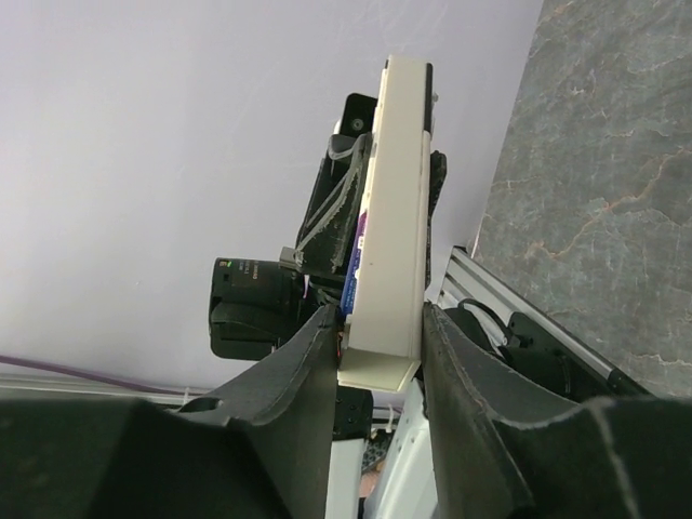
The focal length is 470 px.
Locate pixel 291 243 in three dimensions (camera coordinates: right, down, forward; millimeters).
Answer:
(-75, -22, 665)

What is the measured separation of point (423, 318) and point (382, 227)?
3.7 centimetres

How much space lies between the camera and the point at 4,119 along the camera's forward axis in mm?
575

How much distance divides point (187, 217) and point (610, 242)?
506 millimetres

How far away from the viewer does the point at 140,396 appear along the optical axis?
68.0cm

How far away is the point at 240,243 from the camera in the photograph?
2.157 feet

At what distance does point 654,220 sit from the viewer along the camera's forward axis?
1.139 feet

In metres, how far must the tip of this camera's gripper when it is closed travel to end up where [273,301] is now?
0.177

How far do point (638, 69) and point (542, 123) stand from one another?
0.452 feet

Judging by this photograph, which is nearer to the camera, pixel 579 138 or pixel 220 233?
pixel 579 138

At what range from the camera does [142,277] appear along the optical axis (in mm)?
655

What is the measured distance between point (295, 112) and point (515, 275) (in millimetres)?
344

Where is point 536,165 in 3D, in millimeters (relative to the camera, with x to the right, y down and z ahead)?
(219, -107, 518)

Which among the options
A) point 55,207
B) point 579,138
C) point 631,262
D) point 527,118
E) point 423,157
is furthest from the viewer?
point 55,207

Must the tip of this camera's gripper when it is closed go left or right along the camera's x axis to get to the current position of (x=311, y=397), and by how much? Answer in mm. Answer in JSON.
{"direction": "left", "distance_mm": 17}

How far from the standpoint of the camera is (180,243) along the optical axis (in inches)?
25.50

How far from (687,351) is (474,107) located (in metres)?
0.435

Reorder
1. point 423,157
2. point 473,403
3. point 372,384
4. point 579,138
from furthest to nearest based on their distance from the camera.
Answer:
point 579,138 > point 423,157 > point 372,384 > point 473,403

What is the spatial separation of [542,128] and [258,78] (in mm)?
350

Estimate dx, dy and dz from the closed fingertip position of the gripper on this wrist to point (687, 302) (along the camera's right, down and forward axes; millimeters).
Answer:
(230, 13, 160)

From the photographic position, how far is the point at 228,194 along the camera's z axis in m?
0.634

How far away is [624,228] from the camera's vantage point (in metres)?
0.377

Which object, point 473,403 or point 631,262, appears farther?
point 631,262

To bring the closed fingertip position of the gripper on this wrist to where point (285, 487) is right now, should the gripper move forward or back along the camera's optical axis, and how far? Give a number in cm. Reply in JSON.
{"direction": "back", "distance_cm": 8.8}

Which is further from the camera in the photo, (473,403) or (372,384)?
(372,384)

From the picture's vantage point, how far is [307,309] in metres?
0.325

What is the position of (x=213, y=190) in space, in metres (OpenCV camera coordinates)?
(-0.172, -0.090, 0.631)
